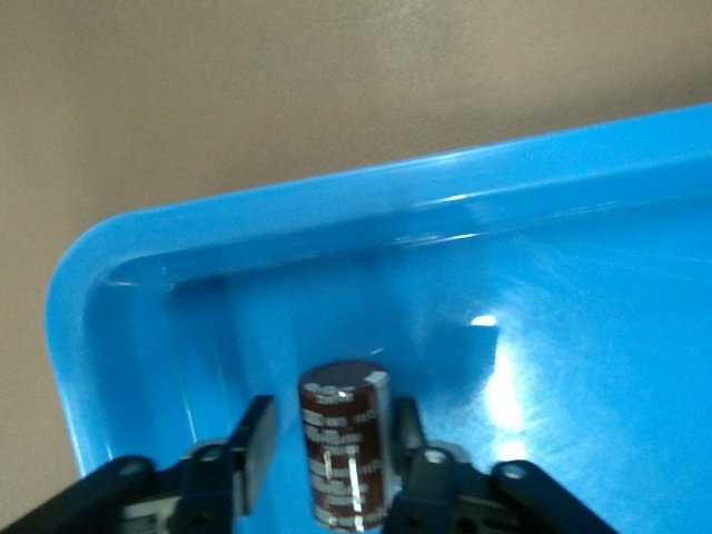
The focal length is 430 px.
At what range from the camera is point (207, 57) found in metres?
0.148

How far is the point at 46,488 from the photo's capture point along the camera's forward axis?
0.176 meters

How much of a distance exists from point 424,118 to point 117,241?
0.104m

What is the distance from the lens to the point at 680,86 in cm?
13.5

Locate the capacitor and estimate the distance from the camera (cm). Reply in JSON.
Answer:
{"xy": [346, 444], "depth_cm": 12.7}

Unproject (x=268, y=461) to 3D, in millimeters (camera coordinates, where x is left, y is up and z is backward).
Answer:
(33, -69, -156)

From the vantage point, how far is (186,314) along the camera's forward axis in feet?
0.510

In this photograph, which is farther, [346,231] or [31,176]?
[31,176]

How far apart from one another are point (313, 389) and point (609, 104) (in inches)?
5.13

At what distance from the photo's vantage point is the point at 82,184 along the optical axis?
0.520ft

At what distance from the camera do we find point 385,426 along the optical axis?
0.131 metres

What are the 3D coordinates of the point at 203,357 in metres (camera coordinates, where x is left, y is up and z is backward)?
(0.058, -0.032, -0.158)

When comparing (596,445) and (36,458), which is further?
(36,458)

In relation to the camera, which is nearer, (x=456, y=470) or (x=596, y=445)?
(x=456, y=470)

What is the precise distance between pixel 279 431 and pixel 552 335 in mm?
103

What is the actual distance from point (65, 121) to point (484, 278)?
0.527 ft

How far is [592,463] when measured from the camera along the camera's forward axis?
150 millimetres

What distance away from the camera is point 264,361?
0.157 metres
